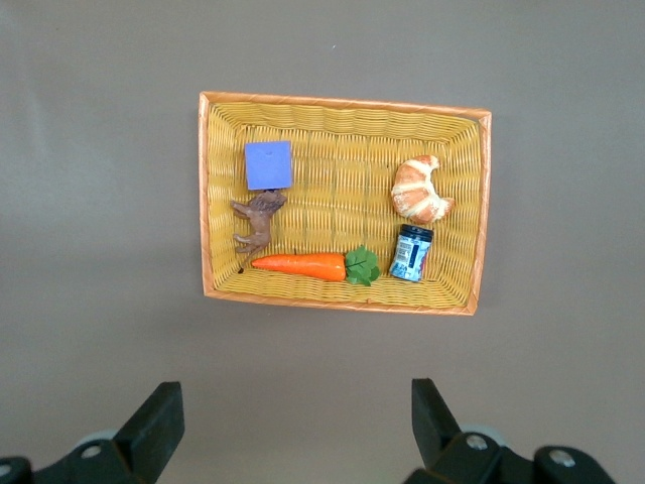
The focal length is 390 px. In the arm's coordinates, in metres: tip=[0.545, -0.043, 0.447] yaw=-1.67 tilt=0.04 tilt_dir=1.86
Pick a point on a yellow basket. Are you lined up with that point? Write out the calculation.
Yellow basket: at (343, 120)
Spot straight below the gripper: (325, 245)
Gap right in the picture ≈ 0.028 m
Gap up in the picture ≈ 0.178 m
Picture right, in the arm's axes = (cos(yaw), sin(yaw)) = (cos(-1.67), sin(-1.67)) = (-0.099, -0.995)
Picture up, in the arm's axes = (-sin(yaw), cos(yaw)) = (0.995, -0.099)
Move = gap right * picture right + gap up * picture up = 0.028 * (-0.099, -0.995) + 0.178 * (0.995, -0.099) = (0.174, -0.045) m
Target = tip + move = (0.545, -0.043) + (0.174, -0.045) = (0.719, -0.088) m
Distance to move = sqrt(0.174^2 + (-0.045)^2) = 0.180 m
Lined up (within 0.02 m)? 0.180 >= 0.02, so no
